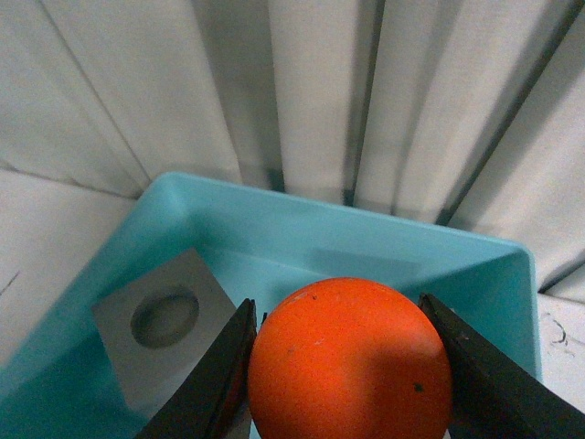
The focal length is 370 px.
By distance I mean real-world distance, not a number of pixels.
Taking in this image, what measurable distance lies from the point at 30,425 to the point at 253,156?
26.2 centimetres

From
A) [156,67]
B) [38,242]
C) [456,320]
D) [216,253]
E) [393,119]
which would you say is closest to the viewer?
[456,320]

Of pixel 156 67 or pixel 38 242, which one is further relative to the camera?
pixel 38 242

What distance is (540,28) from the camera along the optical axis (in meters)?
0.18

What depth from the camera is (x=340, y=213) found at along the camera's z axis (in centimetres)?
29.5

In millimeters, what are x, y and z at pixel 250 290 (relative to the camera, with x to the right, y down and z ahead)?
(-42, 66, 365)

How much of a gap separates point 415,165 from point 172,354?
0.21 m

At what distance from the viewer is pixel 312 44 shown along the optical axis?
0.700 ft

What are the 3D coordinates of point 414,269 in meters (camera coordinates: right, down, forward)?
(0.104, 0.039, 0.313)

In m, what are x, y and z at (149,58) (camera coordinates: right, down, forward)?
(-0.105, -0.121, 0.265)

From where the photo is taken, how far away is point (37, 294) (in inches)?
15.10

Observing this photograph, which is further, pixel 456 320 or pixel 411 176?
pixel 411 176

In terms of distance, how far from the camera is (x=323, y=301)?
8.2cm

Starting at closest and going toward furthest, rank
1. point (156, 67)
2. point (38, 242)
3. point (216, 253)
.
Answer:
point (156, 67)
point (216, 253)
point (38, 242)

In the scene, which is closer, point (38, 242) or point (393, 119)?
point (393, 119)

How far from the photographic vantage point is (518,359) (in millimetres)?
226

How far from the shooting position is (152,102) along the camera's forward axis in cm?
30.0

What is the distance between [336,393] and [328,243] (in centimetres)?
25.7

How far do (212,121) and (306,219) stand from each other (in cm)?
11.3

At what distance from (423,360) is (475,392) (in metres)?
0.01

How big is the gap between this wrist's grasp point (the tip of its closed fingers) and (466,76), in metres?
0.17

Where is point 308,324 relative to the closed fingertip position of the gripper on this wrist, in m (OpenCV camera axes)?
(-0.005, -0.001, -0.022)

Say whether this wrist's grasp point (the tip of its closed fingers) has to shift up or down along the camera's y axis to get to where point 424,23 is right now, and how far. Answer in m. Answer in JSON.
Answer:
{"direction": "up", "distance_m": 0.126}

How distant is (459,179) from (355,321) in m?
0.23

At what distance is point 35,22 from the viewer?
0.880ft

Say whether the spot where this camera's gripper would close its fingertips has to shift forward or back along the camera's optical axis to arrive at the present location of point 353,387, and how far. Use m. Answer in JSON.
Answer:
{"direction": "back", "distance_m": 0.028}

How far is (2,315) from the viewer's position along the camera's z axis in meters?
0.37
